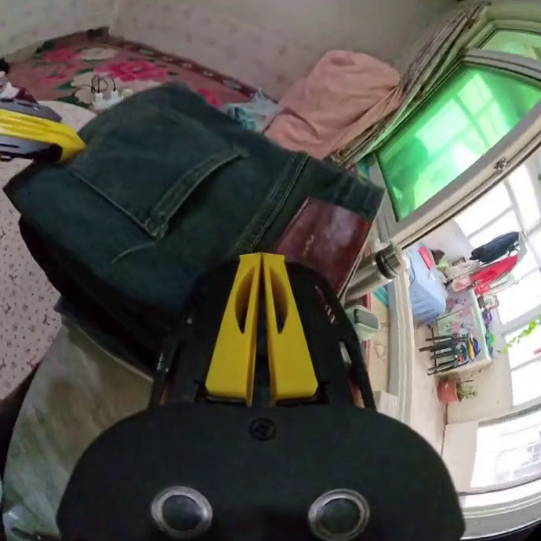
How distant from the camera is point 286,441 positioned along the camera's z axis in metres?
0.04

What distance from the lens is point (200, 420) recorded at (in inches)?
1.83

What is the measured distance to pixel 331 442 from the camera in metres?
0.04

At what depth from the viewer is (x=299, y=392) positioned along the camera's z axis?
2.41 inches

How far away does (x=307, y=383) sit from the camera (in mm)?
63

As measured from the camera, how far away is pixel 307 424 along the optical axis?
0.05 metres

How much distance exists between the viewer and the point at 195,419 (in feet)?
0.15
